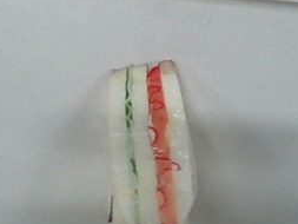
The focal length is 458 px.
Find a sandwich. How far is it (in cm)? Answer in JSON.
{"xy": [151, 175], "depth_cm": 27.8}
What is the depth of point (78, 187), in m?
0.352
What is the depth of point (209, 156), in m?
0.352
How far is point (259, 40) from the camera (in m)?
0.334
